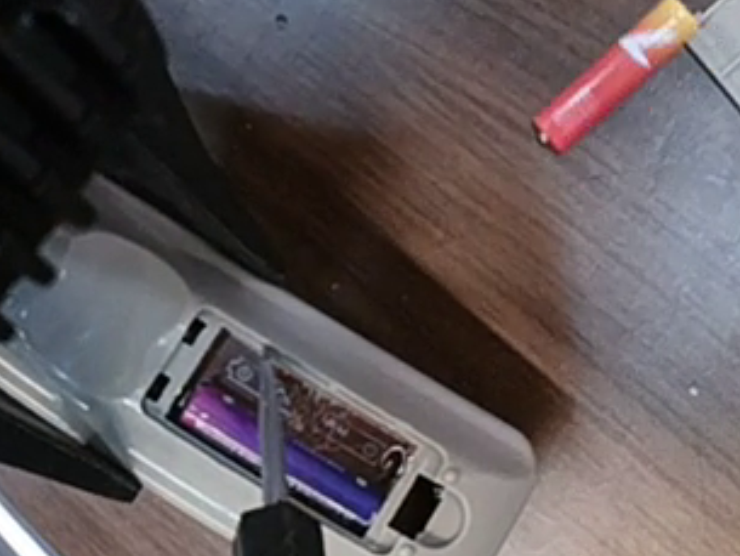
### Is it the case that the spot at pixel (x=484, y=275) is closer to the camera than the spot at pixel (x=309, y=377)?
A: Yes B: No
B

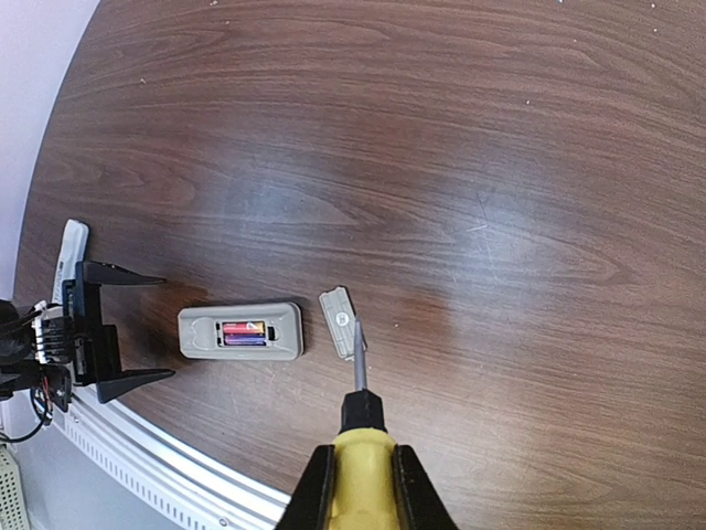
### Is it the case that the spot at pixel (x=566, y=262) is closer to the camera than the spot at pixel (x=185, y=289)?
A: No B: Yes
B

